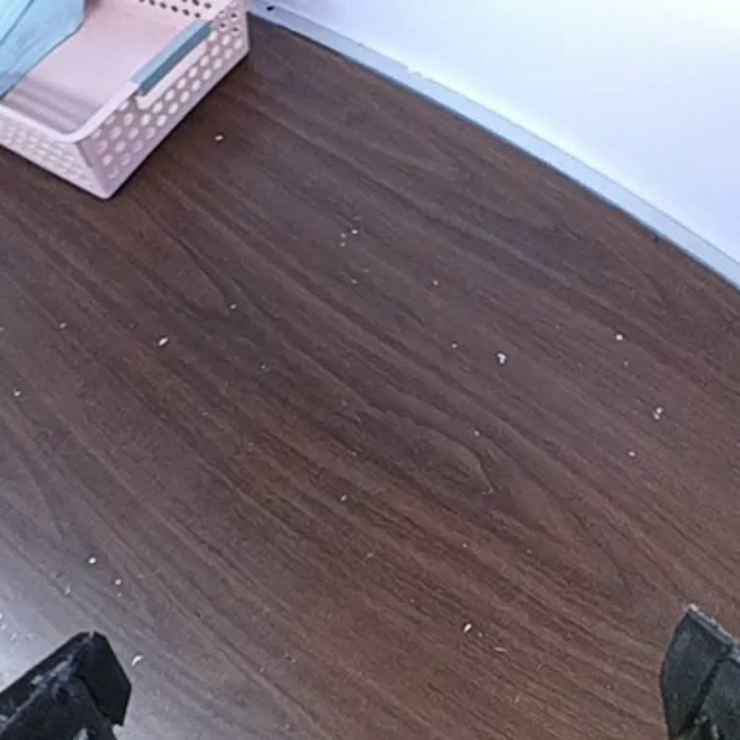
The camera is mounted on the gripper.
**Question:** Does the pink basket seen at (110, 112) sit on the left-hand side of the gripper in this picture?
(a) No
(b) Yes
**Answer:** b

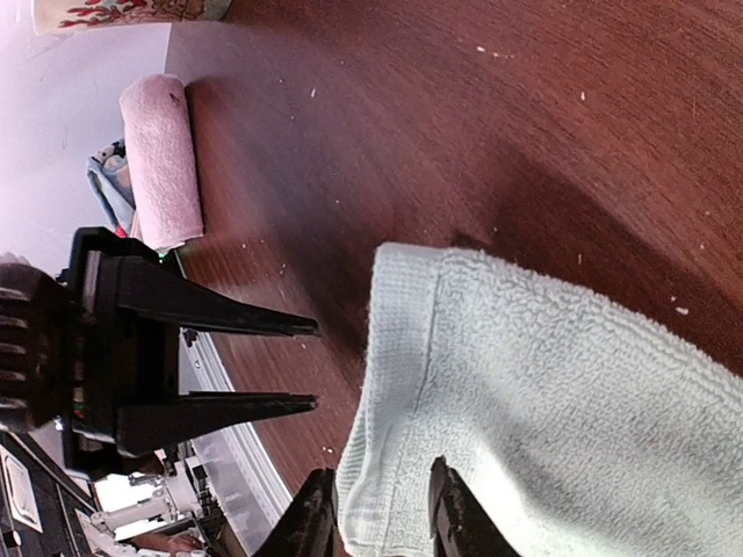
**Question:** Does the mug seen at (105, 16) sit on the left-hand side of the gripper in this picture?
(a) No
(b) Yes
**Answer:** b

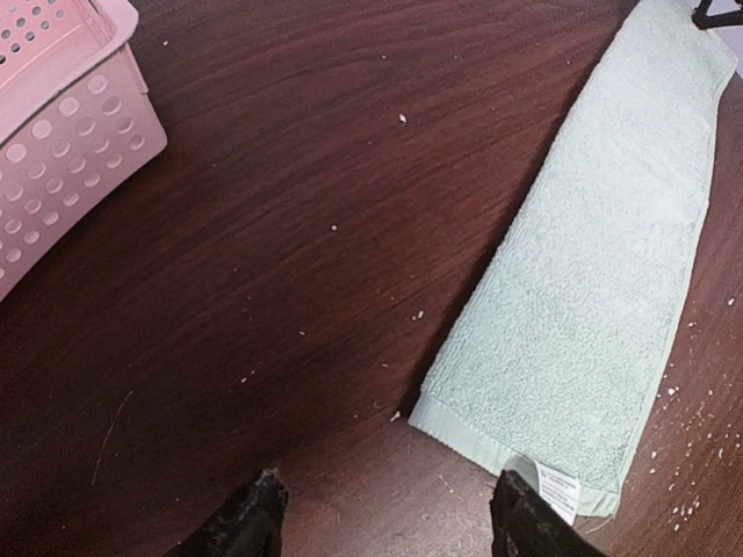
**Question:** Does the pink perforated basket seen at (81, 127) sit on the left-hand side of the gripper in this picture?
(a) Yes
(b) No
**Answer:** a

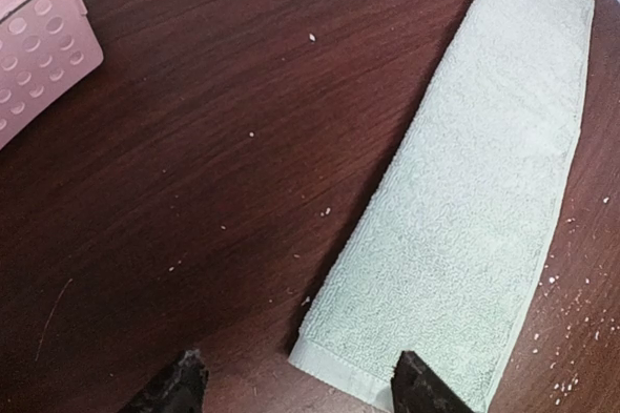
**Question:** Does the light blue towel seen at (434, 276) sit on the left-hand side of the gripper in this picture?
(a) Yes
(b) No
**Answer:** b

